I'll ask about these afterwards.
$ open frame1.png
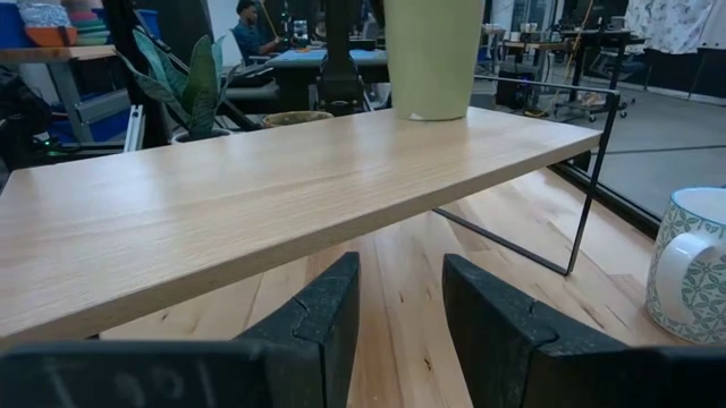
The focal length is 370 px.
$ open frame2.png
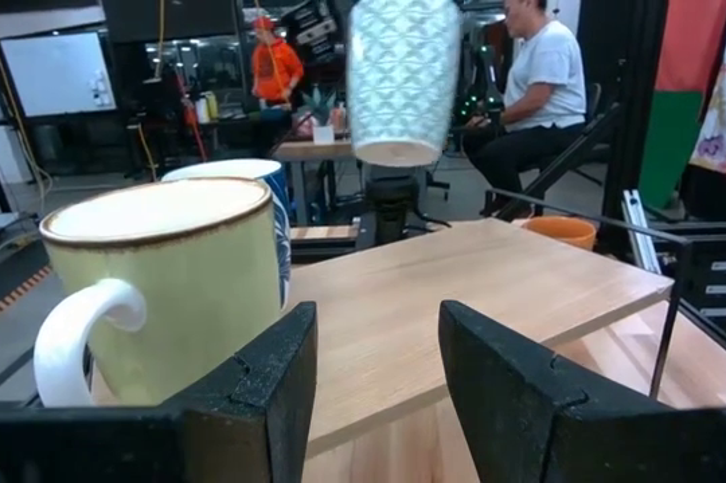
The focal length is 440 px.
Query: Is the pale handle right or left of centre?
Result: left
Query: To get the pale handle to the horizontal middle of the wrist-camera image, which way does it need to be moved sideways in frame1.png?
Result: left
